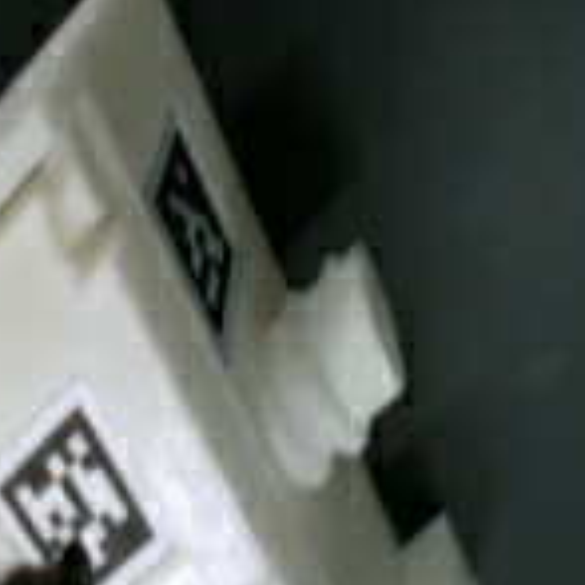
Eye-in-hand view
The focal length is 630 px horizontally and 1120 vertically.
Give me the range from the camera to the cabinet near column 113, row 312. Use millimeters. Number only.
102
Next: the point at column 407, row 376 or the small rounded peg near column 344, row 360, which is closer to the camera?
small rounded peg near column 344, row 360
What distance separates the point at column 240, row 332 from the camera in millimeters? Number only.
131
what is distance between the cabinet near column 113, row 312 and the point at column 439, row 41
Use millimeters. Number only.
84
